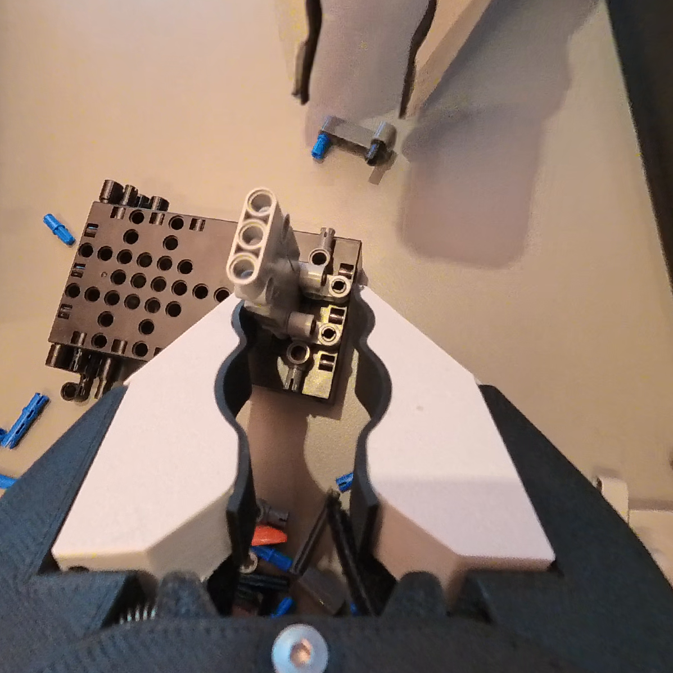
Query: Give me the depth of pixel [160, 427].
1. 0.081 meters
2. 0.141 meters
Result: 1
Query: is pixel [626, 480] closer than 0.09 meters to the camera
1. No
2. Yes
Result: 1
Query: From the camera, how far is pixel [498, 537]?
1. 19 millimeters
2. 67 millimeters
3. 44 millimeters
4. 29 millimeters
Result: 2
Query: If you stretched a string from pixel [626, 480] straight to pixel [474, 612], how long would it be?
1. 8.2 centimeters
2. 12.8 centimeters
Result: 2
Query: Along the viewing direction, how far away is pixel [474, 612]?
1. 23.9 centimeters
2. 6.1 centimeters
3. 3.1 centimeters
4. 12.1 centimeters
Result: 2
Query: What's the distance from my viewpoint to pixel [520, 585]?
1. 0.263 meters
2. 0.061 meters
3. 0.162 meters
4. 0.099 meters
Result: 2
